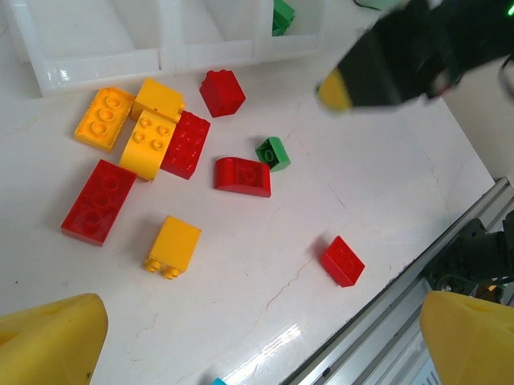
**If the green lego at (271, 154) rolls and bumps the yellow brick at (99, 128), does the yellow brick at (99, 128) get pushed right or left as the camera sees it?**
left

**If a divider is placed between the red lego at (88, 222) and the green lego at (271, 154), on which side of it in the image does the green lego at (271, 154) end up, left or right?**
right

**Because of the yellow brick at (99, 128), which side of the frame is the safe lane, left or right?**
right

